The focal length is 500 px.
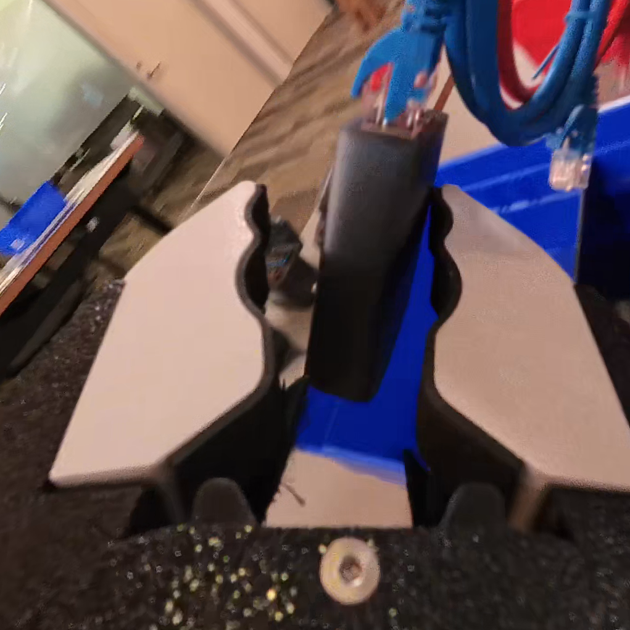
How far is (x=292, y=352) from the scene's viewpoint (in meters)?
0.545

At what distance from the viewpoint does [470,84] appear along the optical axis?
0.333 ft

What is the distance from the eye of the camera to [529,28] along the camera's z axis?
0.419m

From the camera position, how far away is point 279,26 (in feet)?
14.739

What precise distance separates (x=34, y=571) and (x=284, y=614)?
0.091 ft

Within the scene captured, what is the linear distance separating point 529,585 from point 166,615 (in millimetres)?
35

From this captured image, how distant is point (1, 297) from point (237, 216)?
1.542 metres

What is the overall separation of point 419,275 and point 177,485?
13.31 inches

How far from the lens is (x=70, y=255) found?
1.554 meters

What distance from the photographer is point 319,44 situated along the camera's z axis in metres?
4.392

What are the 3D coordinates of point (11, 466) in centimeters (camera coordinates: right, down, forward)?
(-3.7, 1.8, 6.9)

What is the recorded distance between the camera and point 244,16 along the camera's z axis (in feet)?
13.799

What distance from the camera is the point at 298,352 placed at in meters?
0.537

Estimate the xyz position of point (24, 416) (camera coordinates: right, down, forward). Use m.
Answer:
(-0.039, 0.013, 0.074)
